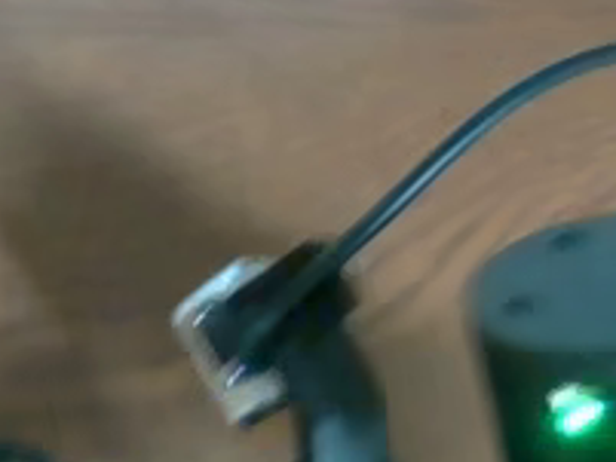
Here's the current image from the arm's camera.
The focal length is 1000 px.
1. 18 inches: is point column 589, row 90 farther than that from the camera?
yep
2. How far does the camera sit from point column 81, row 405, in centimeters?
41.6 centimeters
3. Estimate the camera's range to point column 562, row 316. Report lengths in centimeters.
18.8 centimeters
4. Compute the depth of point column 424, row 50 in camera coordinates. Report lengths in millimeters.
697 millimeters
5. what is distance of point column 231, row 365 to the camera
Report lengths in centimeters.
26.1 centimeters
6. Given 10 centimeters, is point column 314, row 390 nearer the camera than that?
nope
